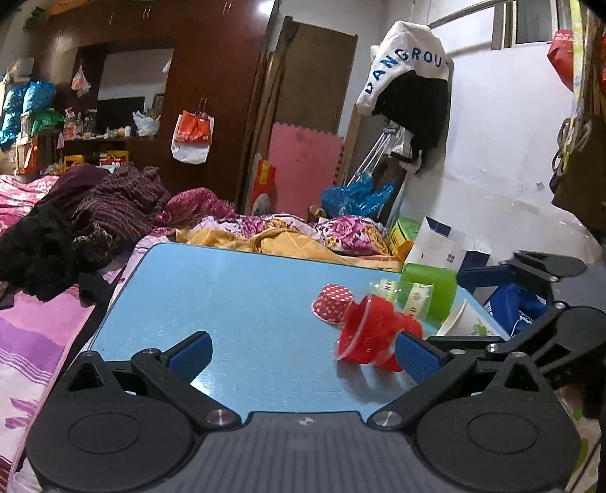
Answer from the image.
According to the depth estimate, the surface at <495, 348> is 12.2 cm from the camera.
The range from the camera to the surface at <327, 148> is 276.5 cm.
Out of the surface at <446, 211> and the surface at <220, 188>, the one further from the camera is the surface at <220, 188>.
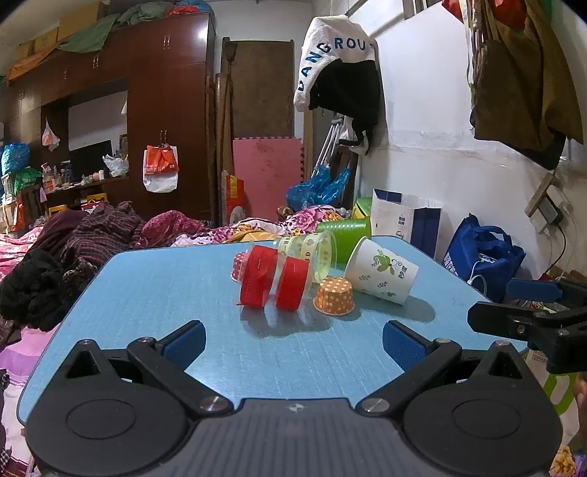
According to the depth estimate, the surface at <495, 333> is 12.6 cm from the camera.
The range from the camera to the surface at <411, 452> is 4.2 cm.
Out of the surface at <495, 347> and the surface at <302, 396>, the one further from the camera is the surface at <302, 396>.
